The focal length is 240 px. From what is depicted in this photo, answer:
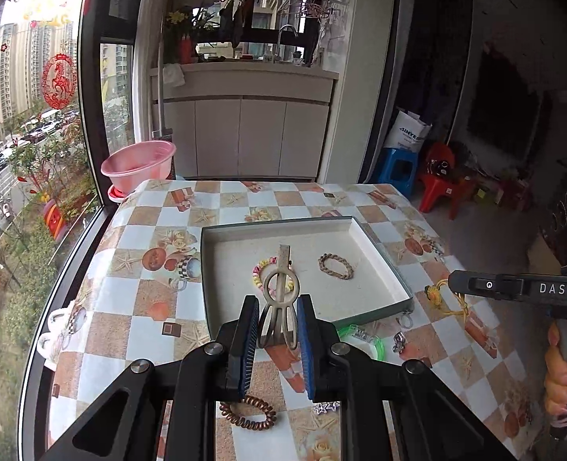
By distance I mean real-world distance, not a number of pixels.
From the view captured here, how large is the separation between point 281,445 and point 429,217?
202.3cm

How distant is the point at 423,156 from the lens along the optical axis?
177.9 centimetres

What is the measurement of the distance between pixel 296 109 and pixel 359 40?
62.4 centimetres

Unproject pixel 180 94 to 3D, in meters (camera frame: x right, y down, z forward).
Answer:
(-0.623, -0.840, 1.222)

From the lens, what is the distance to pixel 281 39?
4.905 ft

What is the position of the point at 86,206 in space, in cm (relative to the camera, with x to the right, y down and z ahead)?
(-95.8, -12.7, 89.6)

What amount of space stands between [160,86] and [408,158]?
1780 mm

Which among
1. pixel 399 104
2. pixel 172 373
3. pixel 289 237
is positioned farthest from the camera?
pixel 399 104

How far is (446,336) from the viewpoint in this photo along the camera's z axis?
0.983ft

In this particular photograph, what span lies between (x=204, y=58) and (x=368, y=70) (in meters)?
1.15

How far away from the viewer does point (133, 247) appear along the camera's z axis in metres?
0.36

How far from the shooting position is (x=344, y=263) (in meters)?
0.40

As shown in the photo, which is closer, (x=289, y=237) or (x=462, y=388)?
(x=462, y=388)

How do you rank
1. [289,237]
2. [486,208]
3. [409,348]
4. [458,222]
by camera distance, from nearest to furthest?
[409,348] < [289,237] < [458,222] < [486,208]

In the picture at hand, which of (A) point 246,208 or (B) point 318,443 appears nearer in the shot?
(B) point 318,443

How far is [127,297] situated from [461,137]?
311.7 cm

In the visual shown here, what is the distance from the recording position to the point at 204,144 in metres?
1.49

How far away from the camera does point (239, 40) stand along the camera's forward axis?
52.68 inches

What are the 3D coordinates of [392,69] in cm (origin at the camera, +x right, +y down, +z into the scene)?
(69.2, -102.8, 118.3)

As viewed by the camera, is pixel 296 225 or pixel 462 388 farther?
pixel 296 225

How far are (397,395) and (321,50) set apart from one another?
205.3 cm

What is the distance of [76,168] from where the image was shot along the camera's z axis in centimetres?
78.2

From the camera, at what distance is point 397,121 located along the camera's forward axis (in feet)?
4.89
